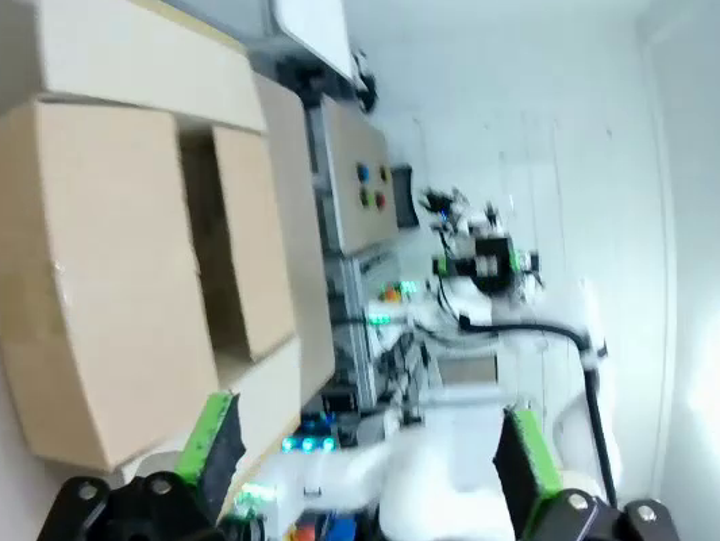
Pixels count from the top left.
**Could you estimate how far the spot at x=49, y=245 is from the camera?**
Around 26.1 cm.

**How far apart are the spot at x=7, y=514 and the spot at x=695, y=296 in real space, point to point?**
approx 326.6 cm

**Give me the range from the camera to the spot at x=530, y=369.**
324.5 cm.

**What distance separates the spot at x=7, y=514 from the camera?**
27.1 cm from the camera.

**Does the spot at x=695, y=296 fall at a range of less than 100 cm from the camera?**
no

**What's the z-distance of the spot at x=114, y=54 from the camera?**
Looks like 32.2 cm.

